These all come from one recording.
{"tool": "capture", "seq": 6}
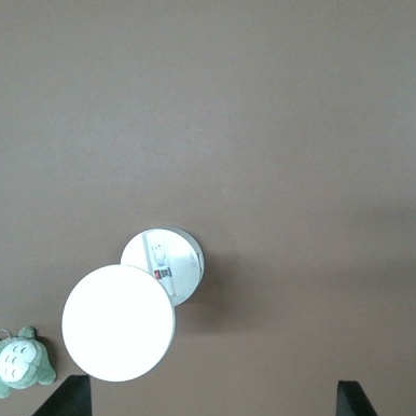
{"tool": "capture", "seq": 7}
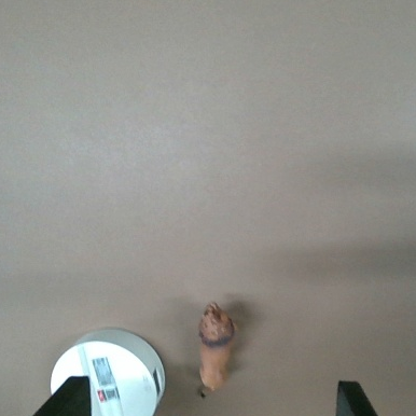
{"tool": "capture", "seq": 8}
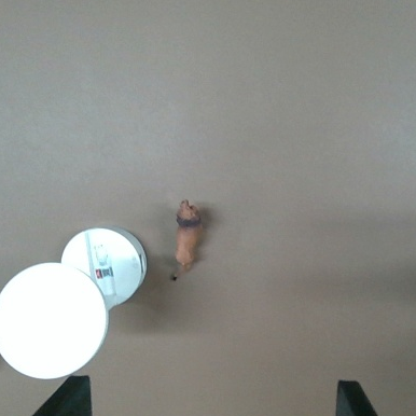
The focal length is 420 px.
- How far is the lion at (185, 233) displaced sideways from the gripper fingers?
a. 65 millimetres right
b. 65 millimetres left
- b
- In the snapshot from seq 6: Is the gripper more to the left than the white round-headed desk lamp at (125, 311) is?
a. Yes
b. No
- b
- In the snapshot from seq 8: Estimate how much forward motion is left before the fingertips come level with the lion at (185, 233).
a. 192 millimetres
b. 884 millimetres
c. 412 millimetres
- c
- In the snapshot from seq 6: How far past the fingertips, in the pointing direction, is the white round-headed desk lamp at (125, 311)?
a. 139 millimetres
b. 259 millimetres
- b
